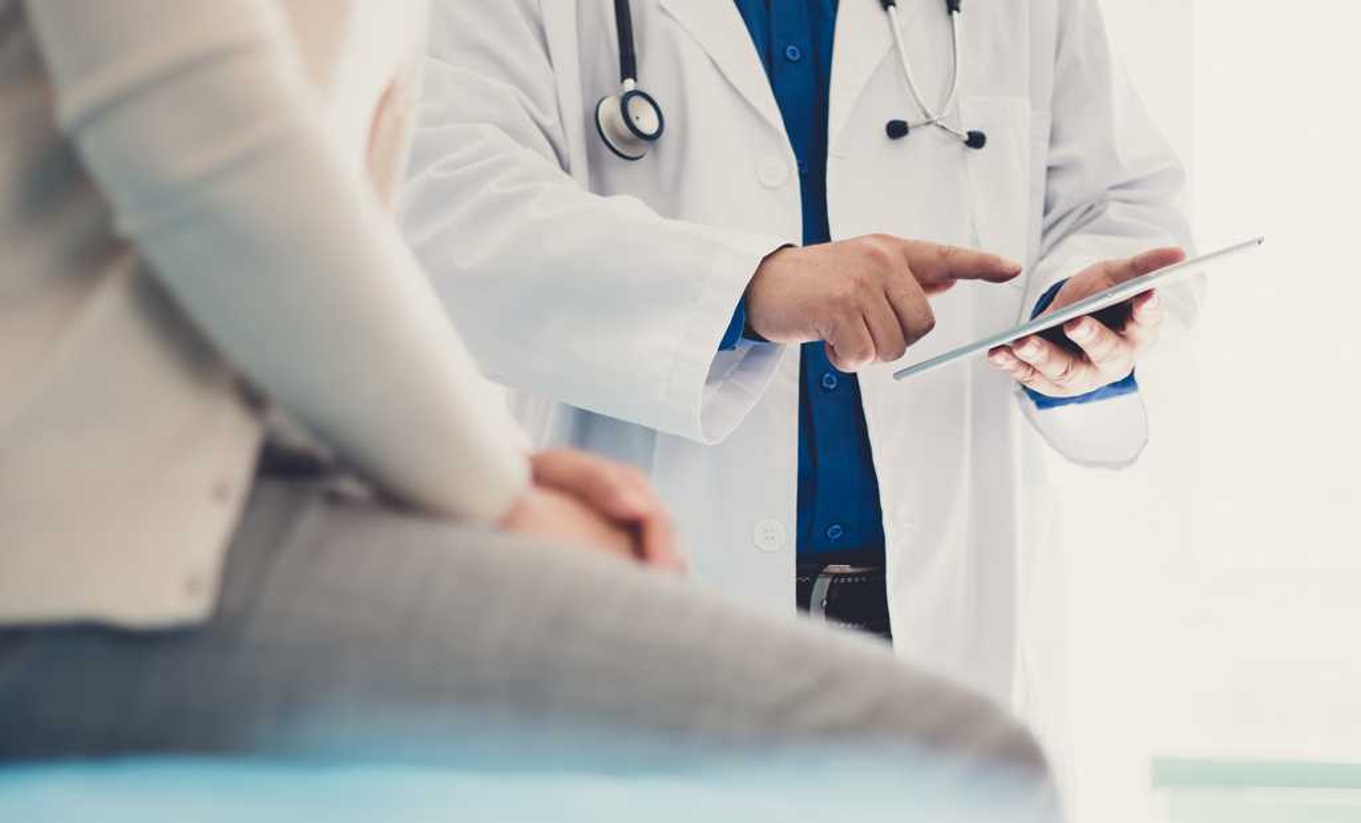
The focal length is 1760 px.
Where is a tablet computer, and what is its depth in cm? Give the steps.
Pixel: (1086, 306)
Opposite edges: (893, 376), (1260, 239)
Apparent size = sqrt((1260 - 893)**2 + (376 - 239)**2) = 392 px
True size ~ 23.5 cm
Distance = focal length * true size / apparent size = 1760 * 23.5 / 392 = 105.5 cm
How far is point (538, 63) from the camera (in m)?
1.348
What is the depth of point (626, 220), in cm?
122.4
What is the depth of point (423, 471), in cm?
69.1
